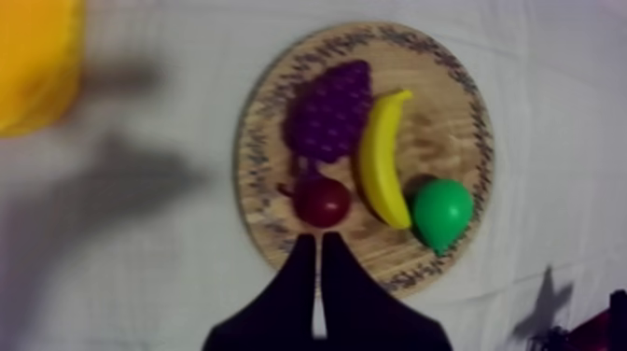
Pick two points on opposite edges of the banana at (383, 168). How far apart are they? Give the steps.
Actual size ≈ 13.3 cm
Endpoints: (383, 220), (385, 95)
Size in pixels = sqrt((385 - 383)^2 + (220 - 95)^2) = 125 px
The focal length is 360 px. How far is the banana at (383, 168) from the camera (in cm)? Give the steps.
Distance from the camera = focal length * actual size / size in pixels = 360 * 13.3 / 125 = 38.3 cm
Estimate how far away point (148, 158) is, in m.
0.332
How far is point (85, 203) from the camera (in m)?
0.314
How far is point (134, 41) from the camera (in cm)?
31.8
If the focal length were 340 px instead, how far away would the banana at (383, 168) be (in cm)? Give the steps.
Distance from the camera = focal length * actual size / size in pixels = 340 * 13.3 / 125 = 36.2 cm
